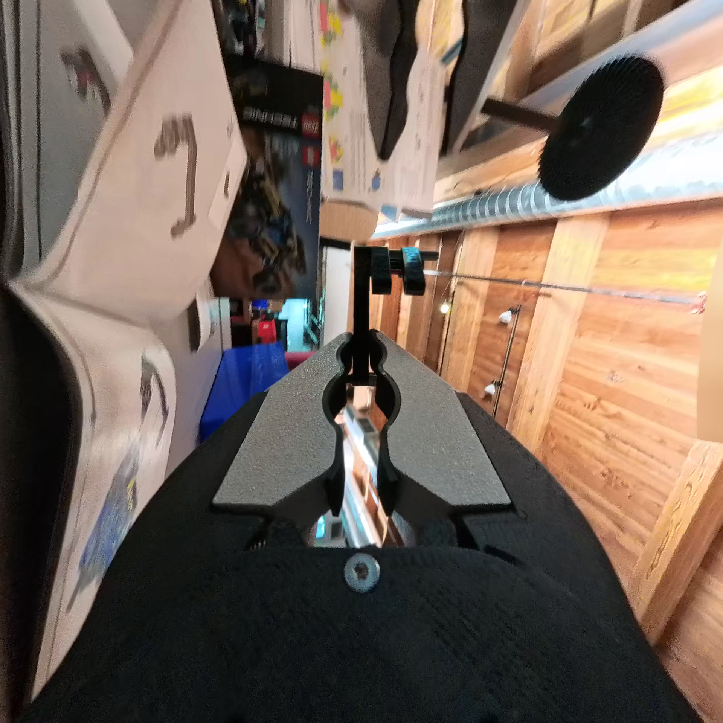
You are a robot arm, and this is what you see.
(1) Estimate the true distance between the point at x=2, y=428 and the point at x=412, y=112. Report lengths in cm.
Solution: About 76.2 cm.
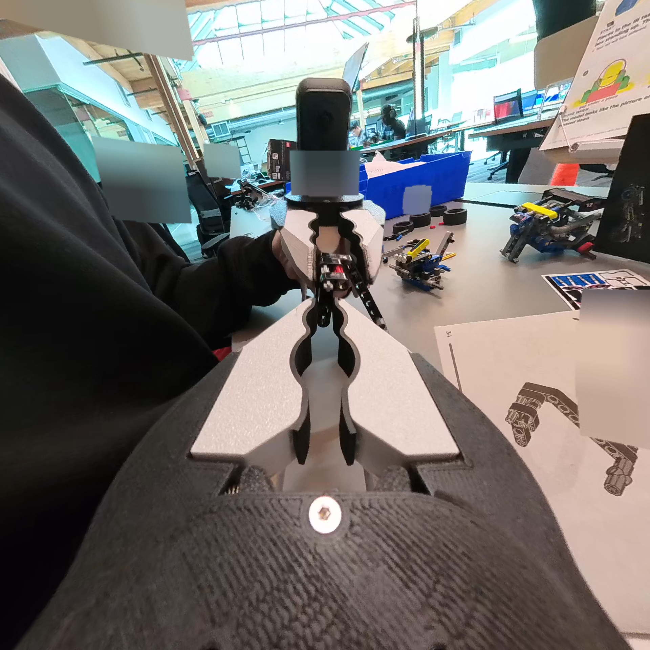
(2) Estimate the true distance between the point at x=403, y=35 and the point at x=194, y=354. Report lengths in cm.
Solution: About 711.2 cm.
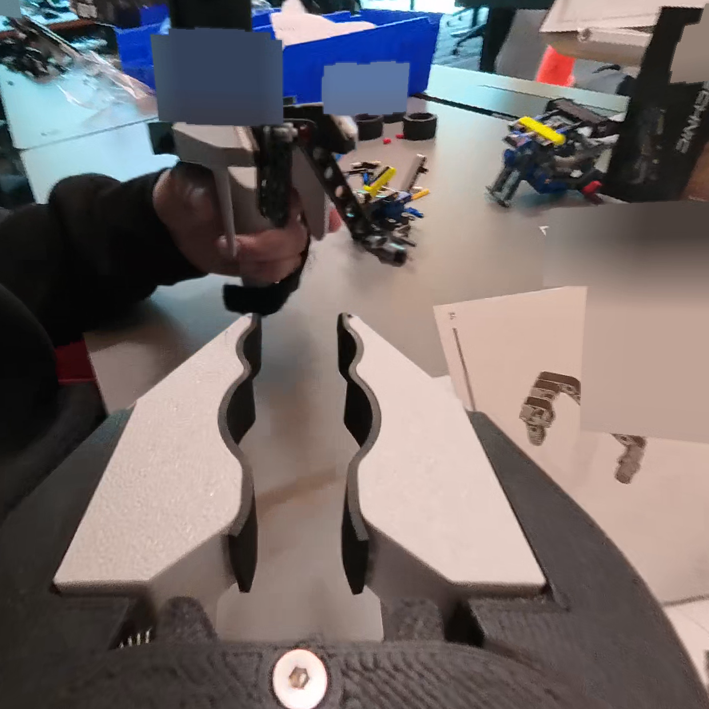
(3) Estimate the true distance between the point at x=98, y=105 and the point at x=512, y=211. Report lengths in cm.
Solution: About 82.2 cm.
